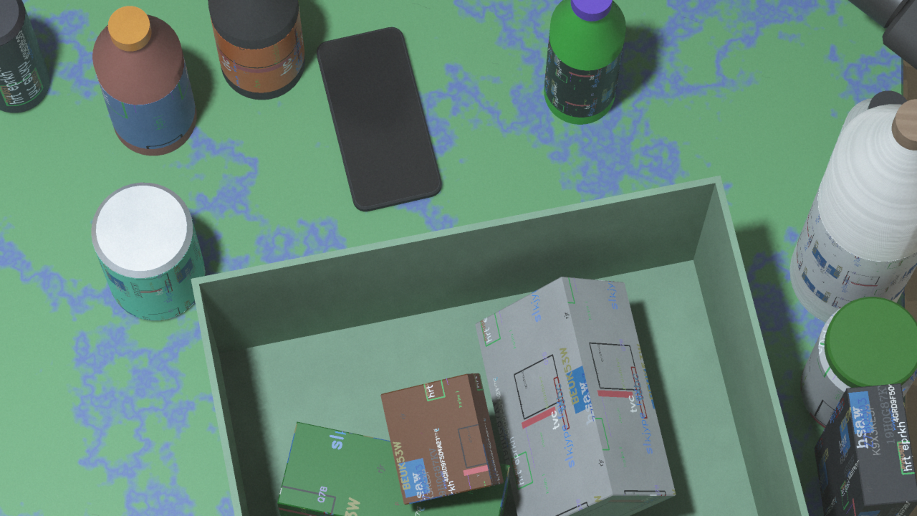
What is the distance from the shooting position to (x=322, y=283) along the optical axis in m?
1.826

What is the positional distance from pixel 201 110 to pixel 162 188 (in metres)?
0.153

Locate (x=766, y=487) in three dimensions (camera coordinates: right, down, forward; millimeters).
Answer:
(222, 165, 1831)

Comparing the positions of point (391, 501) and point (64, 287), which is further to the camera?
point (64, 287)

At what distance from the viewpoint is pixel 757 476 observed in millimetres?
1860

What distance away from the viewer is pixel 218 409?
5.716 ft

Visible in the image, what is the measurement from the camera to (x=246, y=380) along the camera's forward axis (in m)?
1.923

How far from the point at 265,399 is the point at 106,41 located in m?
0.294

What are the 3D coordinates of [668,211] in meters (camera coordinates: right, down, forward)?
(0.151, -0.034, 1.835)

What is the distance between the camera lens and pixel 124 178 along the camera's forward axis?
77.89 inches

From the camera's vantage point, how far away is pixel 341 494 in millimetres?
1804

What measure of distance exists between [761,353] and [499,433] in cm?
21.8

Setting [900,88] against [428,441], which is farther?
[900,88]

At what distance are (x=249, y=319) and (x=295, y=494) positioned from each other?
14.3 cm

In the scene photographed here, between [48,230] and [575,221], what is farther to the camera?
[48,230]

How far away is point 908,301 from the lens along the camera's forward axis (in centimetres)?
279.9

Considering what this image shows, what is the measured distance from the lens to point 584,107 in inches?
77.23
